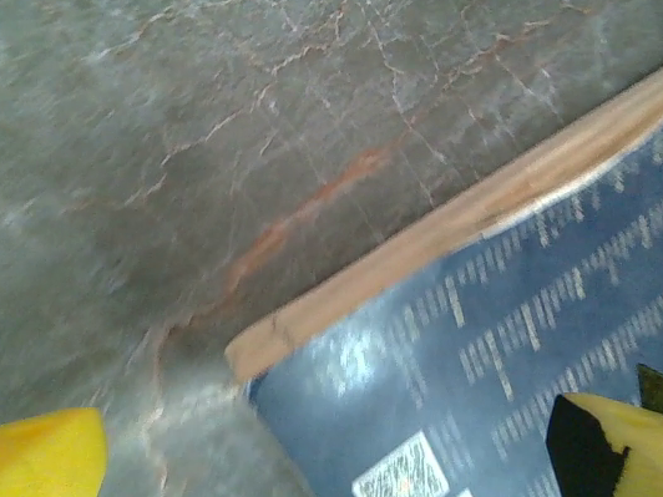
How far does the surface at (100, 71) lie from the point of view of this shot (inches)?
approximately 4.1 in
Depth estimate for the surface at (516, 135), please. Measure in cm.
approximately 14.6 cm
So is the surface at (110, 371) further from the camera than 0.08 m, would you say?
yes
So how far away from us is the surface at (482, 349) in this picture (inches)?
approximately 5.7 in
